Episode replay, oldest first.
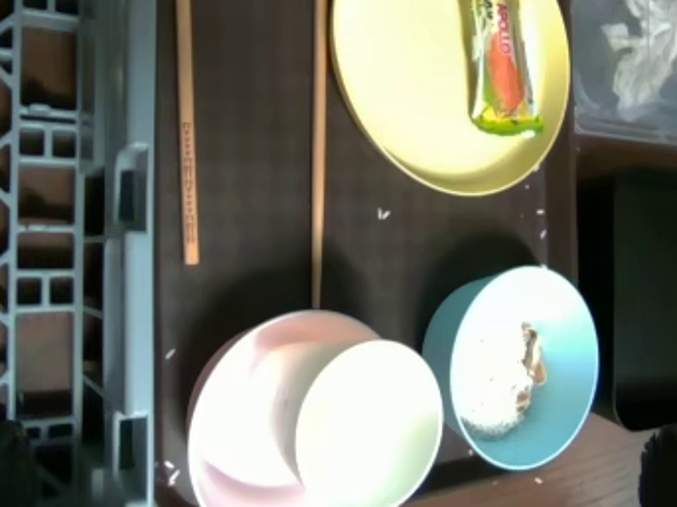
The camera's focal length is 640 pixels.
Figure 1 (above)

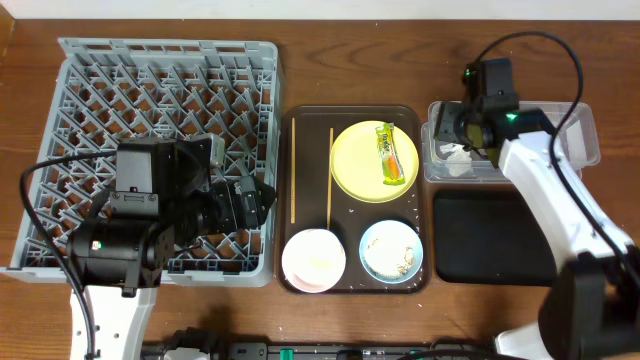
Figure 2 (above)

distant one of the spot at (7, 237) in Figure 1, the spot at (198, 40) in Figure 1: The spot at (198, 40) in Figure 1
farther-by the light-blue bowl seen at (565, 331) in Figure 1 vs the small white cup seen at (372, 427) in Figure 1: 14 cm
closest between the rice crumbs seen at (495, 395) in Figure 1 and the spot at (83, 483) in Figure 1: The spot at (83, 483) in Figure 1
